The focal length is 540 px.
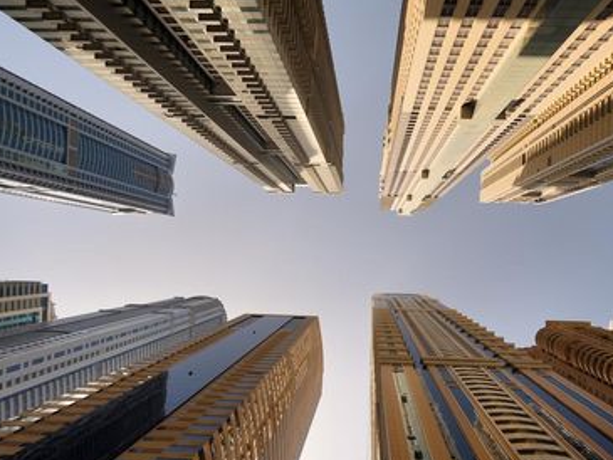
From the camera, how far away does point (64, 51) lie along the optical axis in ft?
274

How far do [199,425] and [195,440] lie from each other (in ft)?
17.6

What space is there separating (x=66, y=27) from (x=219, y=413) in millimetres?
55436

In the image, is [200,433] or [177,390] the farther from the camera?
[177,390]

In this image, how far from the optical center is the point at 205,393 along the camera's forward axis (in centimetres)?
7703

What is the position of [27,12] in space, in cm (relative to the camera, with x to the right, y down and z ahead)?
(-3423, -2688, 7223)

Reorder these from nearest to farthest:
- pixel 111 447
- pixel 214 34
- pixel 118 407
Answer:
1. pixel 111 447
2. pixel 118 407
3. pixel 214 34

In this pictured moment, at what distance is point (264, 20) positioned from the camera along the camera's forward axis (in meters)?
75.9

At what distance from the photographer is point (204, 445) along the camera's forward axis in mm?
57168

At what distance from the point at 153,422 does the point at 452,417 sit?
136ft

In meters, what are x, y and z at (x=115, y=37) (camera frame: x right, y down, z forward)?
(-26.60, -26.98, 80.56)

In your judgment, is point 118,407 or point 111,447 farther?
point 118,407

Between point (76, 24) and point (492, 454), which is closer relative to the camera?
point (492, 454)

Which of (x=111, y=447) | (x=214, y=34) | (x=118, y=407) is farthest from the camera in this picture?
(x=214, y=34)

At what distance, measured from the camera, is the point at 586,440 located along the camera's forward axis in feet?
221

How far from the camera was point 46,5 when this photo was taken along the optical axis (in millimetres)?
72701

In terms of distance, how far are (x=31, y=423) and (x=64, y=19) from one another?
169 ft

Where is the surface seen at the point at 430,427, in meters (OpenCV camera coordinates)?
(16.71, 26.43, 69.52)

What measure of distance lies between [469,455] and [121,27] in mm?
74078

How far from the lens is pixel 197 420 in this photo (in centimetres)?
6510

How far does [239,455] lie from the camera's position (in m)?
70.2

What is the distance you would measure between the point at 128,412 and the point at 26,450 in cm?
1463

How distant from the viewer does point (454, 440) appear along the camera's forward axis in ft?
219
